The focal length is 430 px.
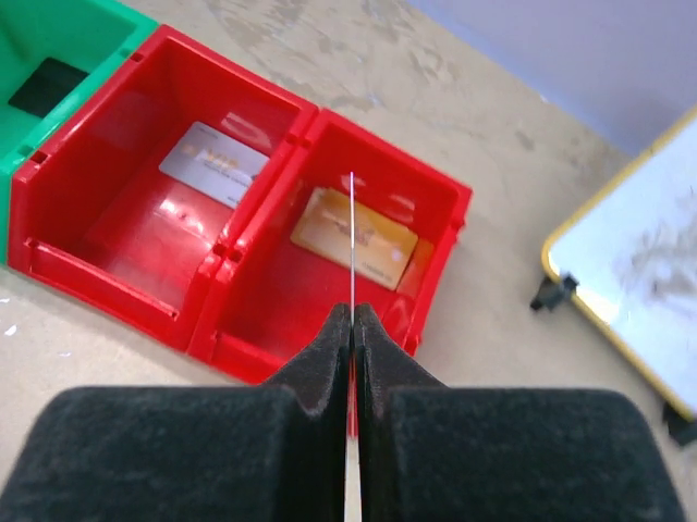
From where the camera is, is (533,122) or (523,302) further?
(533,122)

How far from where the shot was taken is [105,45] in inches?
12.22

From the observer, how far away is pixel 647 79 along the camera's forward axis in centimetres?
40.2

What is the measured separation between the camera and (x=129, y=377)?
0.912 feet

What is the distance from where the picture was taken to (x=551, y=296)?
1.078 ft

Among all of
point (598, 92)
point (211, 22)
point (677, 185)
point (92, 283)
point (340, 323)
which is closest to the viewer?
point (340, 323)

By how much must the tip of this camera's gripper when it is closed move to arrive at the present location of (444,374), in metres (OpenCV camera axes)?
(0.069, 0.066, 0.175)

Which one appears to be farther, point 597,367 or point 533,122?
point 533,122

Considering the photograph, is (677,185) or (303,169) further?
(677,185)

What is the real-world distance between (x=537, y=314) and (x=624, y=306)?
64mm

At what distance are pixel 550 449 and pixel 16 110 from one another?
41.5 cm

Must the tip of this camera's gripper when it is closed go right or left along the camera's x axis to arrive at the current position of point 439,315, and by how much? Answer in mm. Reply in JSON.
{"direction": "right", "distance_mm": 68}

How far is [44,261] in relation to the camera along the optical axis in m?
0.252

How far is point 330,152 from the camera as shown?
310mm

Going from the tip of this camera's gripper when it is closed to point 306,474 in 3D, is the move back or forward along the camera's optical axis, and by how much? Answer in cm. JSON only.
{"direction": "back", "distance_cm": 9.7}

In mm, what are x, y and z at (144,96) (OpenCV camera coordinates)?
(-143, -115, 286)

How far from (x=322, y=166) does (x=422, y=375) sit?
0.263 metres

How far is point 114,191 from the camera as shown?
30.6 centimetres

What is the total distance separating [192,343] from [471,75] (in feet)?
1.238

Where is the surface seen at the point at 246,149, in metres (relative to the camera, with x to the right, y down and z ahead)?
(-0.088, -0.095, 0.346)

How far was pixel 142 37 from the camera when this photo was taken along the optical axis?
0.276 meters

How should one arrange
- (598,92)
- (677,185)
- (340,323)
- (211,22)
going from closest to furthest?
(340,323) < (677,185) < (211,22) < (598,92)

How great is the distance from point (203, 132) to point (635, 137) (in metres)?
0.432

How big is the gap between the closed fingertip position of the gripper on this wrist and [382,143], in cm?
17.2

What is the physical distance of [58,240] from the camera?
0.273m

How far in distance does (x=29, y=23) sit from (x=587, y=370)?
51.2 centimetres

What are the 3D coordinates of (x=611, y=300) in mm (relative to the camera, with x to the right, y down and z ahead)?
(200, 27, 332)
